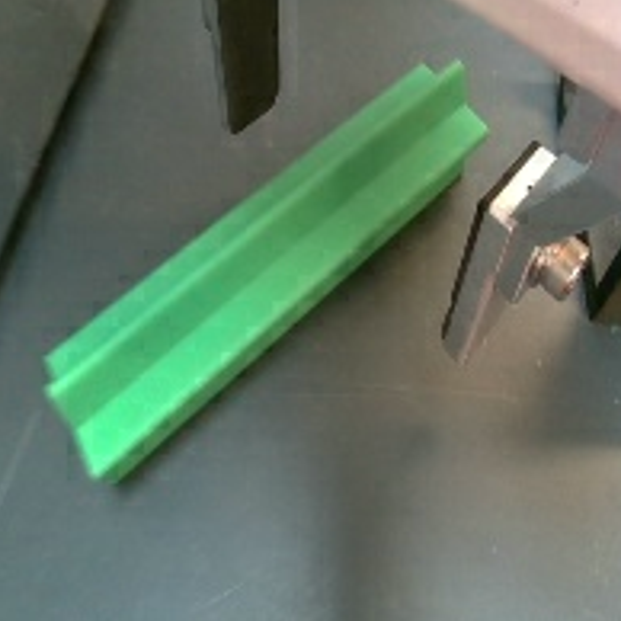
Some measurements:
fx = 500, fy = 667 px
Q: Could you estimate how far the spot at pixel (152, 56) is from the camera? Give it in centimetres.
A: It's 23.0 centimetres away.
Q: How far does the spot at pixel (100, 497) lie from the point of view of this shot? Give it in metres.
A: Close to 0.152 metres.
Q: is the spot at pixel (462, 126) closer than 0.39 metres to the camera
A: yes
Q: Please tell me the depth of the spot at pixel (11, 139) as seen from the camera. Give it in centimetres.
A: It's about 18.9 centimetres away.
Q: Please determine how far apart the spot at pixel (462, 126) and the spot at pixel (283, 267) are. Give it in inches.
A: I'd say 3.0 inches.
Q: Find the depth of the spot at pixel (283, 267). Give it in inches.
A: Looks like 6.1 inches.
